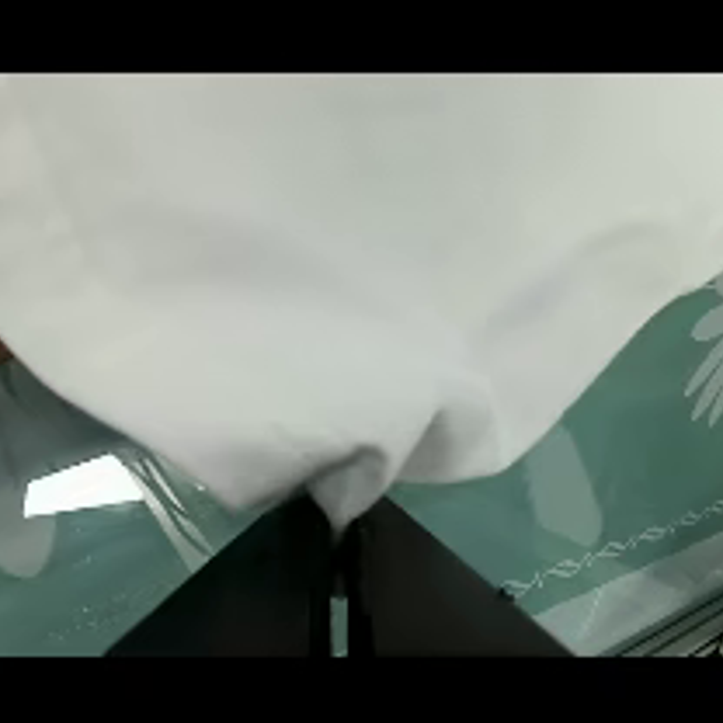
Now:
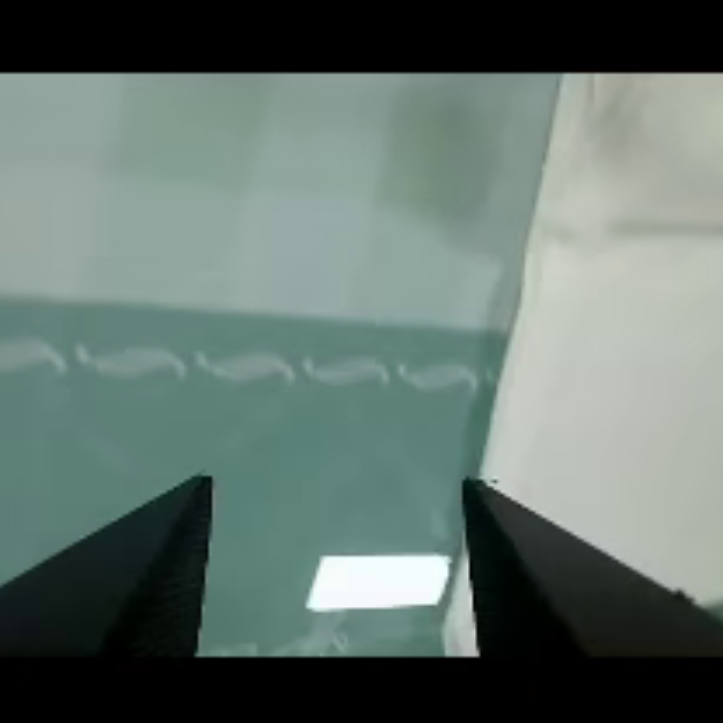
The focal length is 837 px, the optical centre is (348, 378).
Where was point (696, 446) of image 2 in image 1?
out of view
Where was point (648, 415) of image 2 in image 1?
out of view
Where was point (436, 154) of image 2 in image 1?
out of view
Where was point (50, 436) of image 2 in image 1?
out of view
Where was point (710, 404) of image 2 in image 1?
out of view
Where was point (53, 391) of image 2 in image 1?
out of view
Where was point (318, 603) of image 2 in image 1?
out of view
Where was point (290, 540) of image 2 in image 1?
out of view
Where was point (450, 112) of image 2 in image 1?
out of view
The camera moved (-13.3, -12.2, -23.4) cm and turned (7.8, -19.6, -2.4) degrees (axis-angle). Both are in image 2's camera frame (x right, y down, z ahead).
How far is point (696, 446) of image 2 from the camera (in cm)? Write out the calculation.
Match in image 1: out of view, so can't triangulate
Estimated depth ≈ 35.2 cm
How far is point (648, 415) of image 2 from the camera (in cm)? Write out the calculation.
Match in image 1: out of view, so can't triangulate
Estimated depth ≈ 33.5 cm
